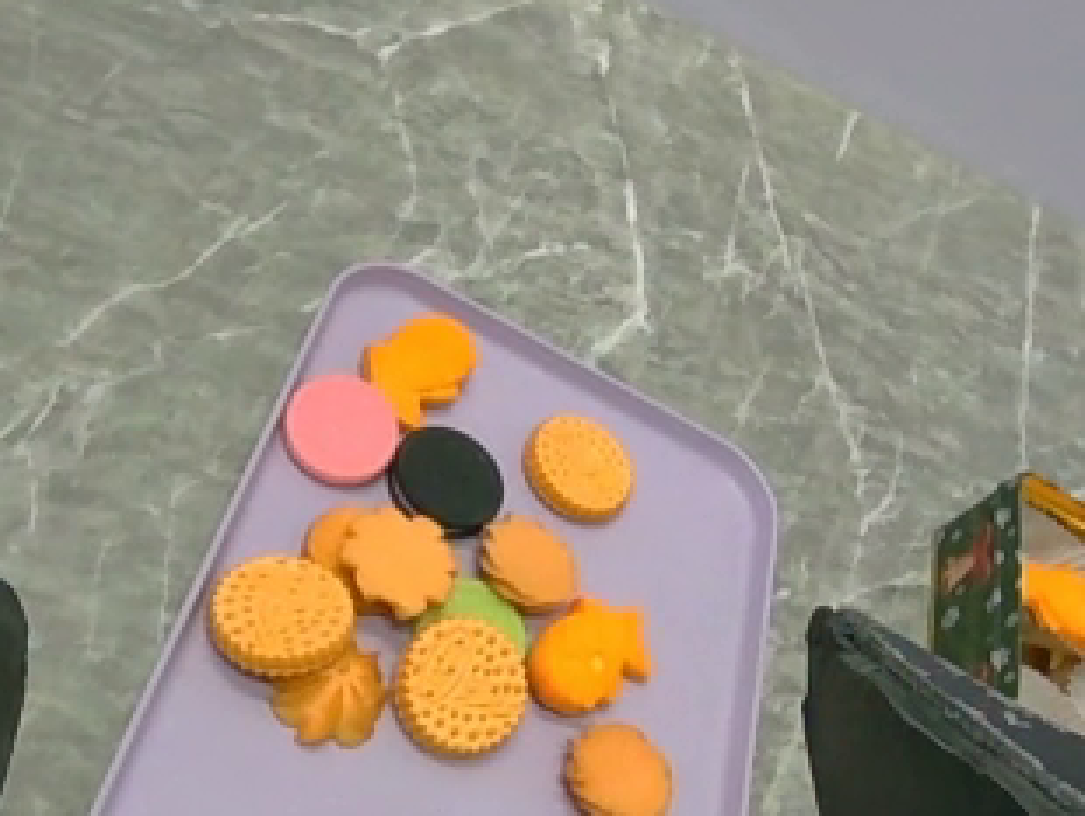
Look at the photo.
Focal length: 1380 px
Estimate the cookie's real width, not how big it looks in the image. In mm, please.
48
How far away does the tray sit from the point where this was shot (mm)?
428
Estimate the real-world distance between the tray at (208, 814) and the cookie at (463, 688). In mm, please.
98
